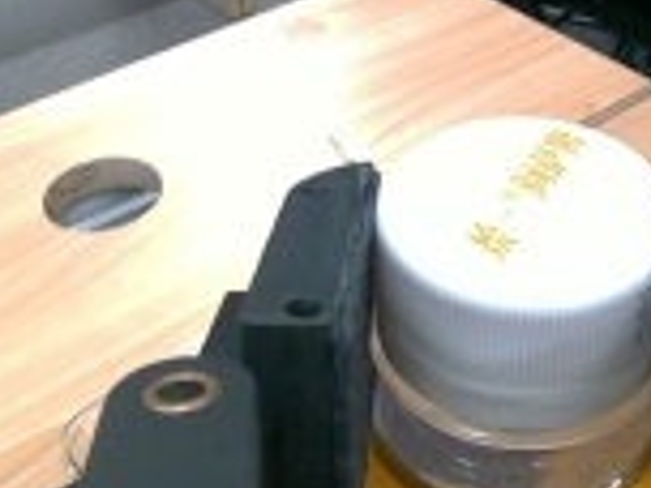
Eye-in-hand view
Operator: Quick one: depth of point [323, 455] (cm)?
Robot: 7.3 cm.
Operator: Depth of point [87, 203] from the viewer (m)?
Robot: 0.405 m.
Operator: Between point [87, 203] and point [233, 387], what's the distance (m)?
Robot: 0.350 m.
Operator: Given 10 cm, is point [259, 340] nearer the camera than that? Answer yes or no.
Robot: Yes.
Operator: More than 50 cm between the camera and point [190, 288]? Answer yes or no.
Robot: No.
